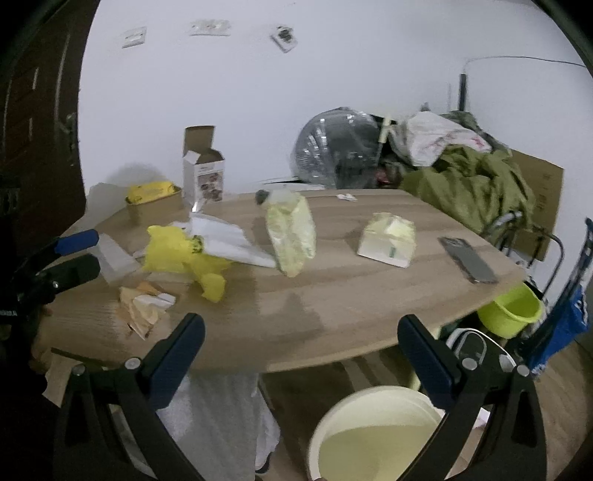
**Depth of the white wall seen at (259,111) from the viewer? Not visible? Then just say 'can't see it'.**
842 millimeters

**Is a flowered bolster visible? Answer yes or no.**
no

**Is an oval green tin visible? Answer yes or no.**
no

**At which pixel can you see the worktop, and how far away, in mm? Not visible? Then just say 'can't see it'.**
(334,318), 286 millimeters

